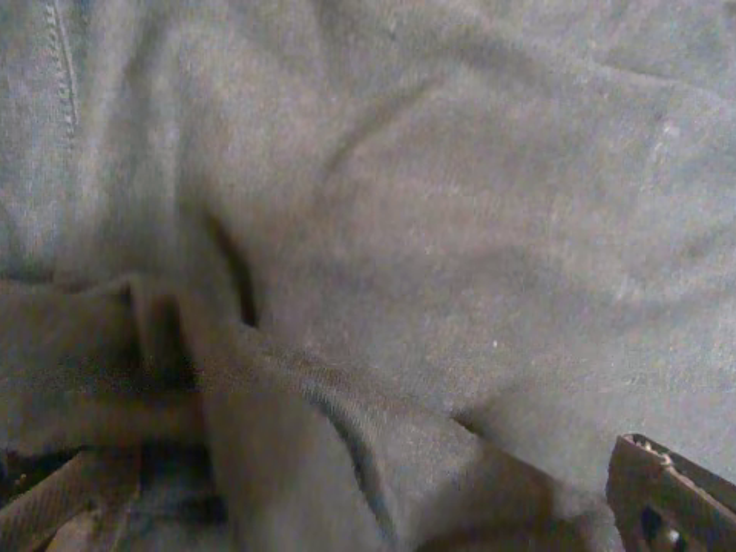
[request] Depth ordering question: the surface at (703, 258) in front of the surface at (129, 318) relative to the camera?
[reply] no
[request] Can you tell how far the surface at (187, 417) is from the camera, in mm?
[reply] around 112 mm
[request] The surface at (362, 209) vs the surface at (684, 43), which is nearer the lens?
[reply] the surface at (362, 209)
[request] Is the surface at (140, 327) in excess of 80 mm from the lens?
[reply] yes
